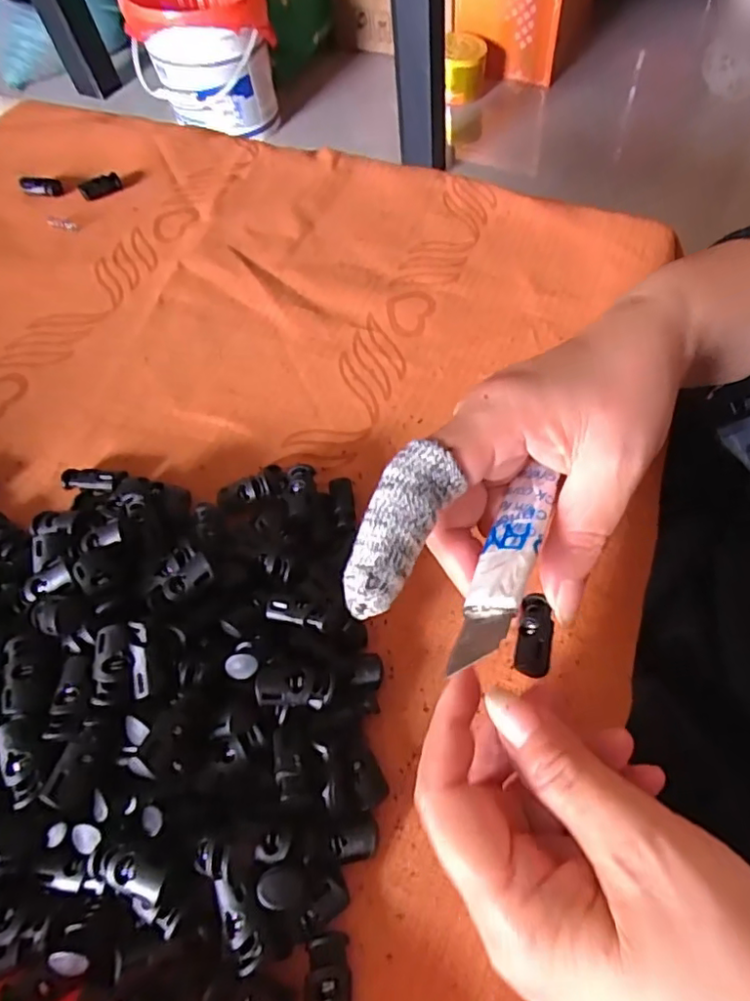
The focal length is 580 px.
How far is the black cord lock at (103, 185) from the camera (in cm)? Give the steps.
Edges: (80, 193), (122, 179)
Actual size ≈ 3.1 cm
Size in the image = sqrt((122 - 80)^2 + (193 - 179)^2) = 44 px
Distance from the camera = focal length * actual size / size in the image = 580 * 3.1 / 44 = 40.9 cm
